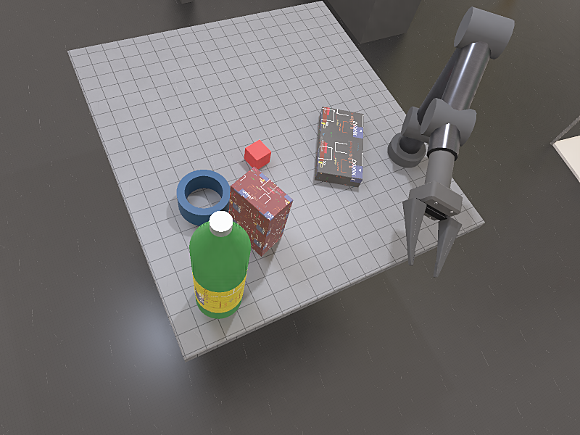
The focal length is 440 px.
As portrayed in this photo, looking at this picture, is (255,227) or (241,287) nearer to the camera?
(241,287)

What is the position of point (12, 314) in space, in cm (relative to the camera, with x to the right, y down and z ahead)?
(-86.8, 30.3, 136.8)

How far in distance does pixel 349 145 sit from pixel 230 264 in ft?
1.690

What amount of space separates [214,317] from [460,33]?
66.2cm

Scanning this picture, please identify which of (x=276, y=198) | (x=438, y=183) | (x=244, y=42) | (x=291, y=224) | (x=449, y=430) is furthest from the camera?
(x=449, y=430)

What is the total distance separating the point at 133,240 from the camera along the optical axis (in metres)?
1.541

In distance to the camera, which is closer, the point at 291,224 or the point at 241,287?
the point at 241,287

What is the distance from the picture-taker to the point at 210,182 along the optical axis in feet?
3.004

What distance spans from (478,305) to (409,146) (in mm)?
899

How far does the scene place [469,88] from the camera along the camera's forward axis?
73.7cm

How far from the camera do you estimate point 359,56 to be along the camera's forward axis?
1206 mm

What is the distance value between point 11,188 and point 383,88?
1329mm

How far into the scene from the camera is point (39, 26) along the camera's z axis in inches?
76.42

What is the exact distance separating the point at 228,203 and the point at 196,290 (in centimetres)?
21.8

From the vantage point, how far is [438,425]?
1403mm

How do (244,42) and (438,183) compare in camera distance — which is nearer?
(438,183)

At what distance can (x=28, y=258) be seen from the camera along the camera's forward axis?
145.6 centimetres

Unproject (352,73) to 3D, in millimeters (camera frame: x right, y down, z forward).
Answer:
(168, -386, 1171)

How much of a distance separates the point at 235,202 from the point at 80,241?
95.4 cm

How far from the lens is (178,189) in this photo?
87.3 cm

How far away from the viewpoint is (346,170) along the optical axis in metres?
0.975

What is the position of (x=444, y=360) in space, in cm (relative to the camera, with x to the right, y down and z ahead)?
(53.1, 49.3, 150.6)

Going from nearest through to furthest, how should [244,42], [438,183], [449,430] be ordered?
[438,183], [244,42], [449,430]
